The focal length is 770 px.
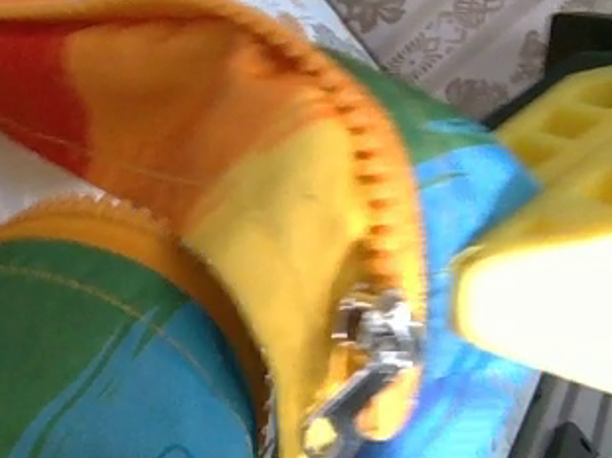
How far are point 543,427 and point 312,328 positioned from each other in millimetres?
427

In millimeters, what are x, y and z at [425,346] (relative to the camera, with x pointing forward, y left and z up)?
(118, -18, -18)

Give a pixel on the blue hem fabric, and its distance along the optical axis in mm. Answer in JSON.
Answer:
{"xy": [170, 403], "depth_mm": 83}

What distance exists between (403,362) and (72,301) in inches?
1.76

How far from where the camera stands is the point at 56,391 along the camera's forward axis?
3.39 inches

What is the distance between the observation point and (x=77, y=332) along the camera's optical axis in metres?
0.09

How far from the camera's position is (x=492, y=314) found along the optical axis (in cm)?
12.0

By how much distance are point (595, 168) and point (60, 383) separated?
0.294 ft

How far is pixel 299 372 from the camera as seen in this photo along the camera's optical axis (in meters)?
0.10

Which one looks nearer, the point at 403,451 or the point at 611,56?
the point at 403,451

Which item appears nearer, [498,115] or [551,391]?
[498,115]

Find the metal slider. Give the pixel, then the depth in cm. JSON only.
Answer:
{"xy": [380, 336], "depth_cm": 10.4}

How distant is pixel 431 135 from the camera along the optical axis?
4.45 inches

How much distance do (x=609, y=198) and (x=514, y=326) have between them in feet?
0.09

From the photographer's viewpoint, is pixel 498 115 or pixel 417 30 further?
pixel 417 30

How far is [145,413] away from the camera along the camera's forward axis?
0.08 metres

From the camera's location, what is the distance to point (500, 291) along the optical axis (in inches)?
4.67

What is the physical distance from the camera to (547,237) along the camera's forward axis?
11.6 centimetres

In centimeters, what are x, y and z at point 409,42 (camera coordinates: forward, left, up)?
(70.1, -9.2, 16.8)
